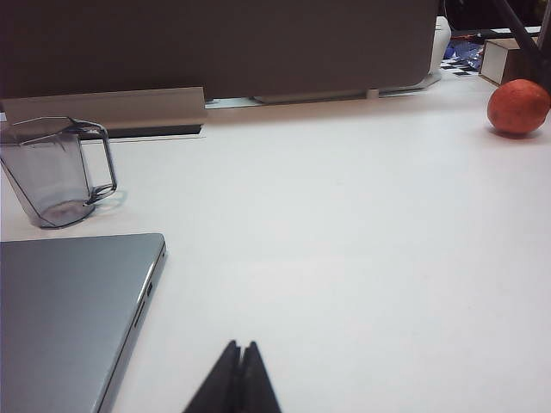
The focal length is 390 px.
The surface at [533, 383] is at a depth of 0.241 metres.
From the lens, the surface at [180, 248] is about 0.381 metres away.
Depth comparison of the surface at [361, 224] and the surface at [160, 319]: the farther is the surface at [361, 224].
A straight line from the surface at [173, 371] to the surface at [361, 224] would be 0.224 metres long.
